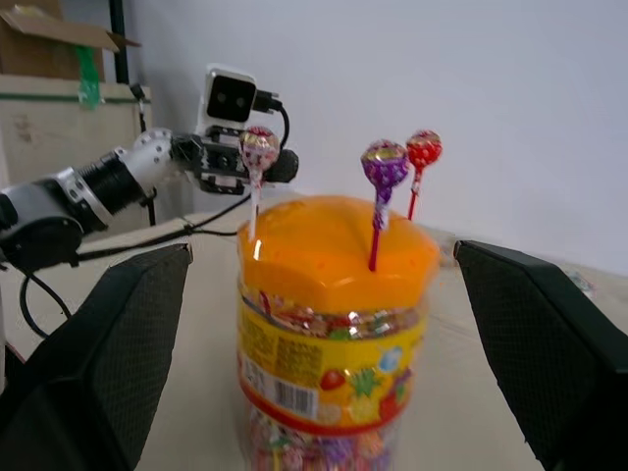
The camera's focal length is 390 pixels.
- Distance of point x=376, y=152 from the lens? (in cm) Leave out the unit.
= 18.3
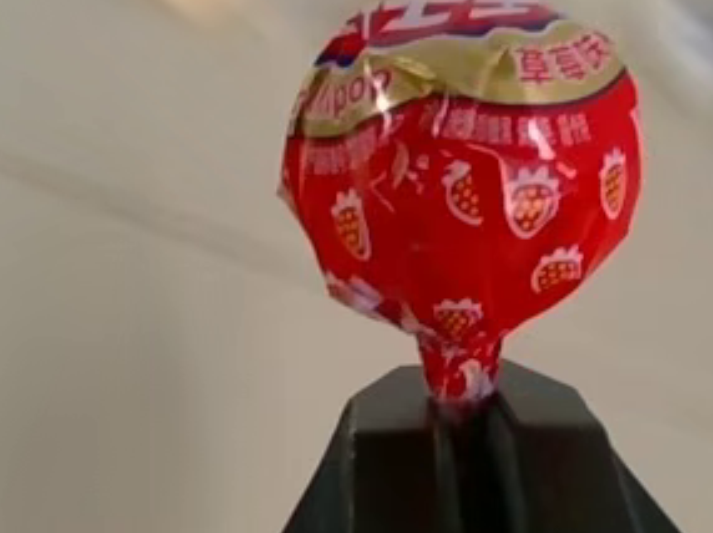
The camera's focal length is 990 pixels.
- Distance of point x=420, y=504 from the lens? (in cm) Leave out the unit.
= 7.0
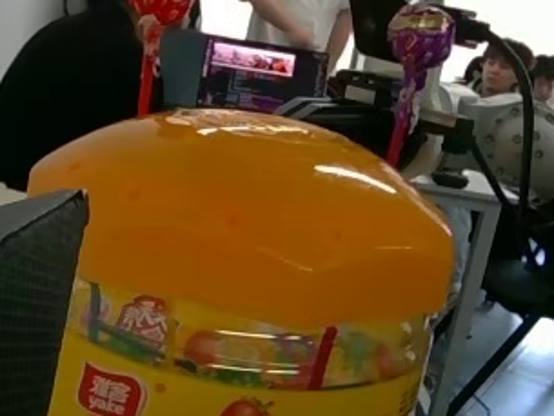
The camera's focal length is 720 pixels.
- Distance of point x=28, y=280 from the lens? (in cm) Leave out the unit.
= 7.8
